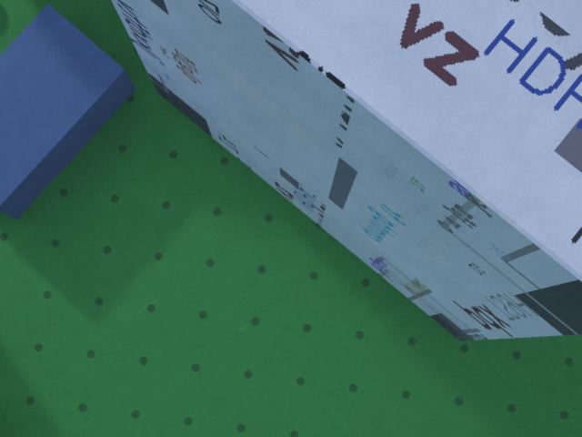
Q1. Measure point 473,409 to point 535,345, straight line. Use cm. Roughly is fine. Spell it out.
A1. four centimetres

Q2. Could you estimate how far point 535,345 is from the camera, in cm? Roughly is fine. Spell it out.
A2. forty centimetres

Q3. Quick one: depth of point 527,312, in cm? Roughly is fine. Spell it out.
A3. twenty-six centimetres

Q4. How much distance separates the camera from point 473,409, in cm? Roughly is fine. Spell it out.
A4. forty centimetres

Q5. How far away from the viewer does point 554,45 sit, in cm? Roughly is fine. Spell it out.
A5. twenty centimetres

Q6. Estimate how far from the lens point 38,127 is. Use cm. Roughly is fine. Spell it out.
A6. thirty-nine centimetres

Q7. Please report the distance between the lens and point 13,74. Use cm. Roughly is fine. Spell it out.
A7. thirty-nine centimetres

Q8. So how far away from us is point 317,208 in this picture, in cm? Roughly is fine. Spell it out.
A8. thirty-seven centimetres

